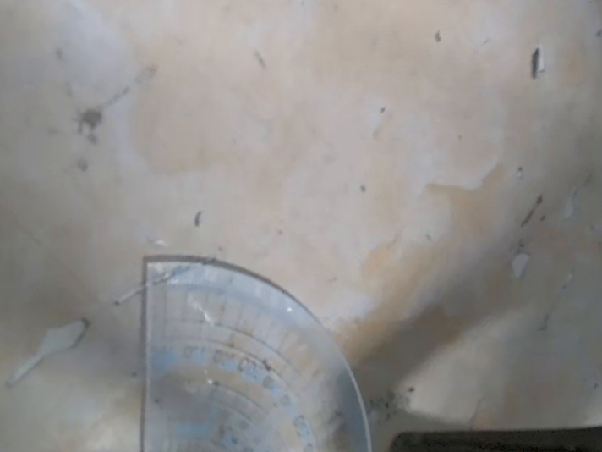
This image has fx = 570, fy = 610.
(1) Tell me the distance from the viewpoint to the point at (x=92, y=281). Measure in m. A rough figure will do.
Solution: 0.09
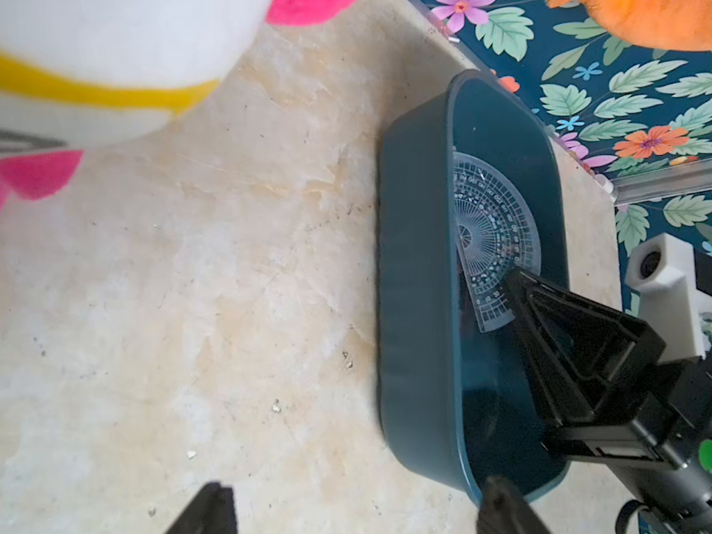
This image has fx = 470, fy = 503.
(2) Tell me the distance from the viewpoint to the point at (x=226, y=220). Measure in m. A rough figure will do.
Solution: 0.23
